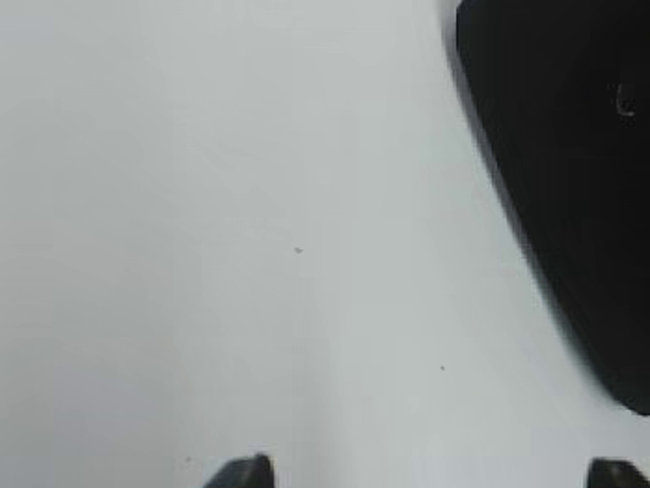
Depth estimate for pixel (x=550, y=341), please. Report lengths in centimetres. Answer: 27.1 cm
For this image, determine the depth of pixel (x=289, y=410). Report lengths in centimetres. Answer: 26.0 cm
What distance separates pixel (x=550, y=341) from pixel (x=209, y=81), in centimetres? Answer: 13.1 cm
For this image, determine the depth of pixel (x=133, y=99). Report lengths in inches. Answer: 11.2 in
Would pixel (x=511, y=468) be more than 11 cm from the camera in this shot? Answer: yes
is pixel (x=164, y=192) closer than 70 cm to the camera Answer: yes
